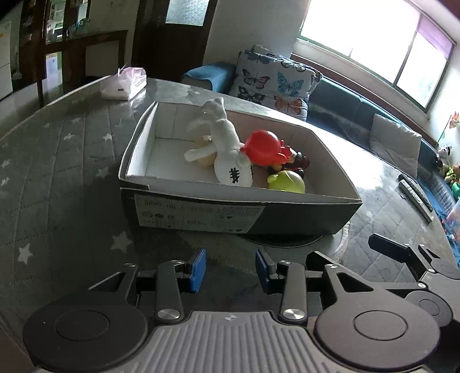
Could you tell me whether the red toy at pixel [264, 146] would fit into a gap 5 inches wide? (yes/no)
Yes.
The white plush toy at pixel [227, 152] — depth? Tell me briefly.
10.3 inches.
So how far away from us is the pink tissue pack in this picture? Tell me briefly.
Somewhere near 16.0 inches.
what is distance of the red toy at pixel [264, 146] to the camera
Tell me briefly.
10.5 inches.
Which lies at a shorter distance from the camera: the yellow-green toy at pixel [287, 181] or the black shoebox? Tell me briefly.
Pretty sure it's the black shoebox.
